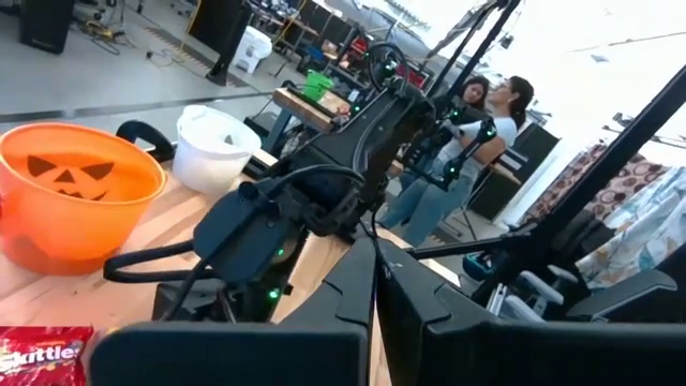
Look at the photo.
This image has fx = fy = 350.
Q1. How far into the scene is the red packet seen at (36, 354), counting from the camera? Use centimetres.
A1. 29.3 centimetres

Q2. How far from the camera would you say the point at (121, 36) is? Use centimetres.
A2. 373.9 centimetres

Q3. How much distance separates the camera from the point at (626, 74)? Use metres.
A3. 4.408 metres

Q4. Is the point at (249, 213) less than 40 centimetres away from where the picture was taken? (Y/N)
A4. Y

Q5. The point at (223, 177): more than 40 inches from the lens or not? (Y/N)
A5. N

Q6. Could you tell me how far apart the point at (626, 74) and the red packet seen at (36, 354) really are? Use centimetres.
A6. 590.1 centimetres

